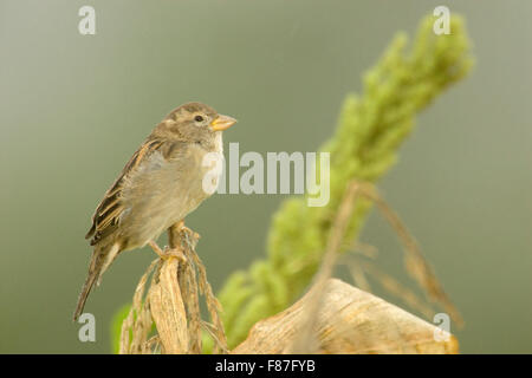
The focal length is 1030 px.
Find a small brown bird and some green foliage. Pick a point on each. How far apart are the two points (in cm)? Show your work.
Small brown bird: pixel (154, 188), depth ≈ 59.7 cm
Green foliage: pixel (349, 162), depth ≈ 56.7 cm
Difference across the image ≈ 11.2 cm
Depth difference = 59.7 - 56.7 = 3.0 cm
Straight-line distance = √(difference across the image² + depth difference²) = √(11.2² + 3.0²) = 11.6 cm
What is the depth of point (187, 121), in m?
0.617
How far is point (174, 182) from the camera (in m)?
0.598
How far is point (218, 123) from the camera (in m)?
0.613
